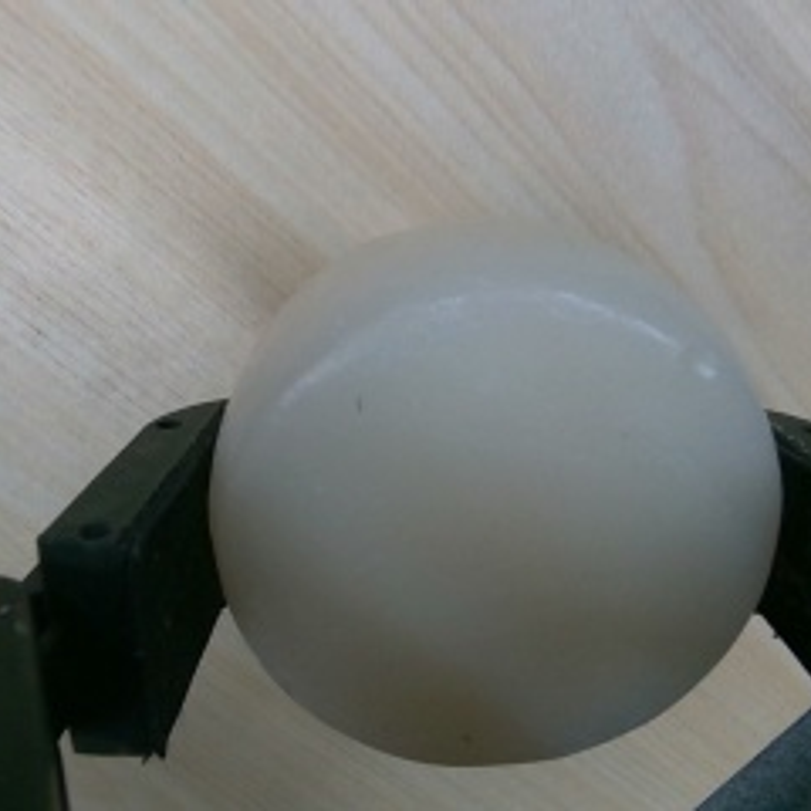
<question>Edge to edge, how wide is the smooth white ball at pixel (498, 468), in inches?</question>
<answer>2.5in</answer>
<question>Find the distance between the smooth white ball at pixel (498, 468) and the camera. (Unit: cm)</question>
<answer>7.5cm</answer>
